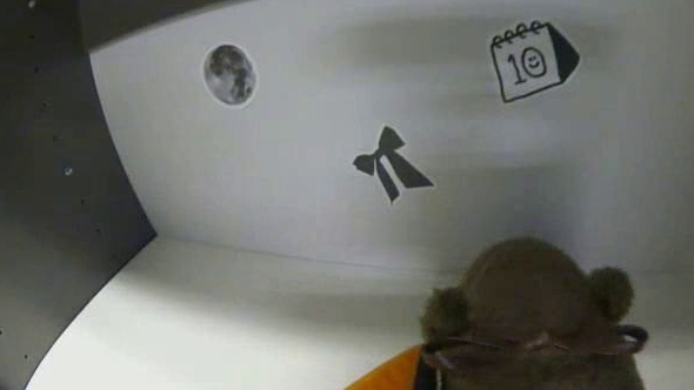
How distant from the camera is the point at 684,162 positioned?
0.136 meters

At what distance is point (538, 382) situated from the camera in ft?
0.275

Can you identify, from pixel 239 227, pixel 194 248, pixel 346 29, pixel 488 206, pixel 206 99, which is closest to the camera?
pixel 346 29

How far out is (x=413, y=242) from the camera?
0.231 m

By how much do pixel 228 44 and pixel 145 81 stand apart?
9.3cm

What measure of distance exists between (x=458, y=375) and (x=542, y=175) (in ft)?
0.415

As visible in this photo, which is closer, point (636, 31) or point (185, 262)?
point (636, 31)

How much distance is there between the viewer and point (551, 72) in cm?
14.2

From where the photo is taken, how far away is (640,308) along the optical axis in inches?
6.55

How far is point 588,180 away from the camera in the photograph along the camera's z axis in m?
0.165

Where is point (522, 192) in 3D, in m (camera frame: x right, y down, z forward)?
(0.093, -0.001, 0.183)

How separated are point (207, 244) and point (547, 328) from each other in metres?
0.292

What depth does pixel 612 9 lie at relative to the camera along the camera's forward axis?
11.4 centimetres

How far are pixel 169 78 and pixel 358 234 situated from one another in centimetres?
17.7

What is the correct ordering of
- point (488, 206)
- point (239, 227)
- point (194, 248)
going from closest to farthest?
1. point (488, 206)
2. point (239, 227)
3. point (194, 248)

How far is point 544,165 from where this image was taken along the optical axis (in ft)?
0.557

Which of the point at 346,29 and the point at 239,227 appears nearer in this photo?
the point at 346,29

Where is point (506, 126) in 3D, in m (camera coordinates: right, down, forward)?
(0.076, -0.038, 0.166)

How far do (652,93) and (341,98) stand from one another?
0.517ft

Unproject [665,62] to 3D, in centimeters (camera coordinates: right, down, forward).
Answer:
(14.1, -7.0, 11.5)

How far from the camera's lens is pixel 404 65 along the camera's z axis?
0.168 metres

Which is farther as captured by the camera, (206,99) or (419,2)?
(206,99)

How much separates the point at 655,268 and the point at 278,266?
27.2 centimetres
